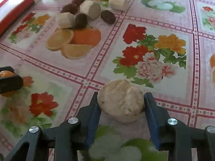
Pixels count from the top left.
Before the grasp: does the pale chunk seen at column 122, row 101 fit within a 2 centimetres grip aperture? Nope.
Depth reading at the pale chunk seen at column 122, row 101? I'd estimate 9.8 centimetres.
